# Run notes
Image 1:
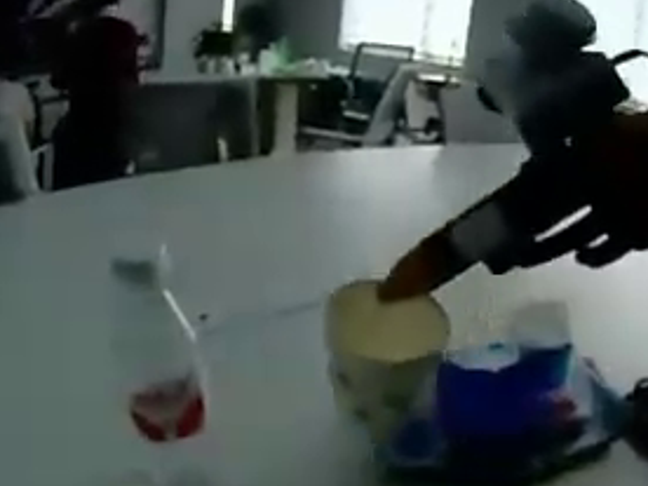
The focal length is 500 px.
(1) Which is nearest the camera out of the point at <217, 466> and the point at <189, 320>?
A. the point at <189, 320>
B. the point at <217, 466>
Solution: B
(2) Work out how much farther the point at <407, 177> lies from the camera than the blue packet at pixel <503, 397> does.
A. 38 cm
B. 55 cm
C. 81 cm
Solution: B
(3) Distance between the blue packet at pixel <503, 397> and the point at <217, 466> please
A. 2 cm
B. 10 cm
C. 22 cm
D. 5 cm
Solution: C
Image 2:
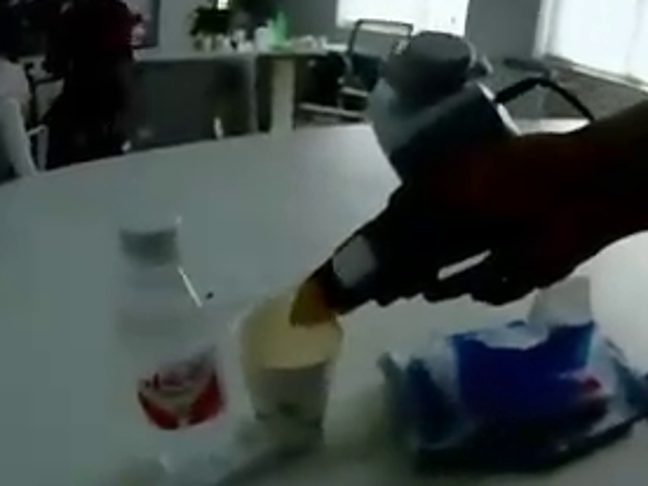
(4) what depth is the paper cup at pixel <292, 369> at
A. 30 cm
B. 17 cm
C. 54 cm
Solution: A
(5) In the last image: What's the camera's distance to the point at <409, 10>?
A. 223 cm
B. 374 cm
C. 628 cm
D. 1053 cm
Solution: B
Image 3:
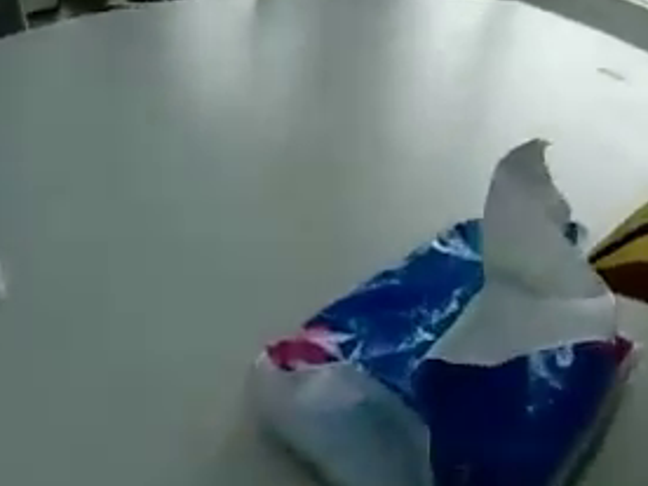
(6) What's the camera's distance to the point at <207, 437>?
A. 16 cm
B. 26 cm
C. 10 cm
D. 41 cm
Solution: A
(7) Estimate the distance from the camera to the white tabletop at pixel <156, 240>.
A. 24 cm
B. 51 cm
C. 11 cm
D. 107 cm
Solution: A
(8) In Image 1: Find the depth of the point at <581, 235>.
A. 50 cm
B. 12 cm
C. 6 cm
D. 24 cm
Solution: D
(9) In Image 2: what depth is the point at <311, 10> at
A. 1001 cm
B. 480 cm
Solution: B
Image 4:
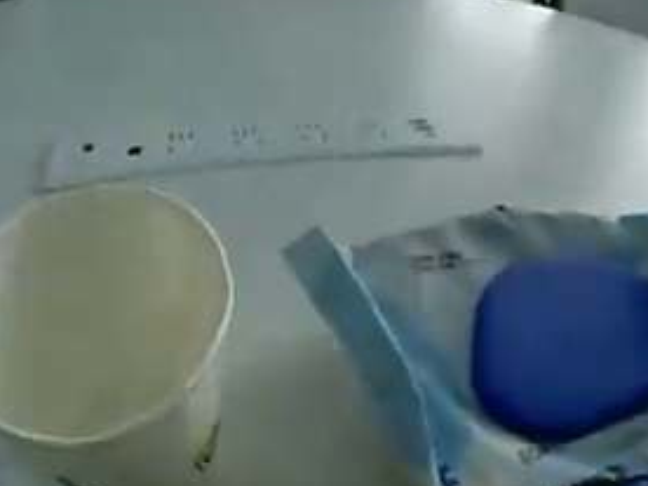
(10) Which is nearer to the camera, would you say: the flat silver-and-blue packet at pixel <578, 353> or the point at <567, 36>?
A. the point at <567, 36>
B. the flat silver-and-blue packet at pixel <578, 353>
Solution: B
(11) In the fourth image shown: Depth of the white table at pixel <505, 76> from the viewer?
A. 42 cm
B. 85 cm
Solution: A
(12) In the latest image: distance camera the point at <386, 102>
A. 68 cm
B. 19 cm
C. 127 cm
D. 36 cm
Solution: D
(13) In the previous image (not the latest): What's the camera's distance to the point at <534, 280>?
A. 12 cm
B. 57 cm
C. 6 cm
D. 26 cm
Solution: A
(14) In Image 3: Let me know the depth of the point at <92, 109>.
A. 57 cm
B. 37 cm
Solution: B
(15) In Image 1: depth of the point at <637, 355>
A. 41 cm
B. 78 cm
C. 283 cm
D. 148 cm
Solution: A
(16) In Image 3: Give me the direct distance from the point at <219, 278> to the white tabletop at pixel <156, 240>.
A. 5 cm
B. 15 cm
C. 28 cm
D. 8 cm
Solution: A
